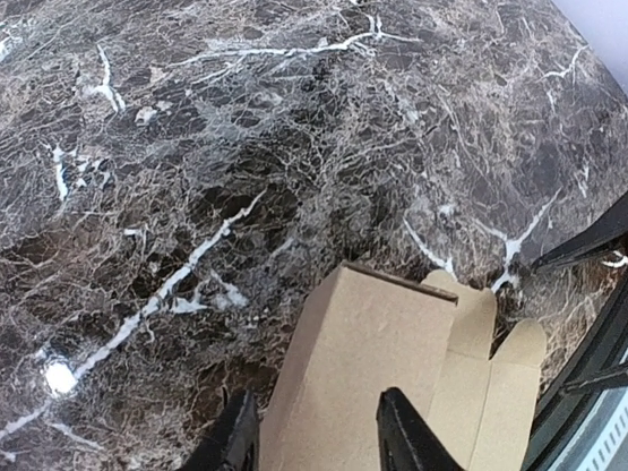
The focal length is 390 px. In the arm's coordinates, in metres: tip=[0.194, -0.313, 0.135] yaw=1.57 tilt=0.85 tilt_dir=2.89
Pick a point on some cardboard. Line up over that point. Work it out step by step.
Cardboard: at (372, 332)
Going straight down, the gripper lands at: (295, 394)
Error right in the picture ≈ 0.028 m
Error up in the picture ≈ 0.023 m
Picture right, in the arm's axes = (cos(yaw), sin(yaw)) = (cos(1.57), sin(1.57)) = (0.001, 1.000)
Picture up, in the arm's axes = (-sin(yaw), cos(yaw)) = (-1.000, 0.001)
Move = error right × picture right + error up × picture up = 0.028 × (0.001, 1.000) + 0.023 × (-1.000, 0.001) = (-0.023, 0.028) m
Target = tip + move = (0.194, -0.313) + (-0.023, 0.028) = (0.171, -0.285) m
Length of the move = √((-0.023)² + 0.028²) = 0.036 m
Already lined up (within 0.02 m)? 0.036 ≥ 0.02, so no
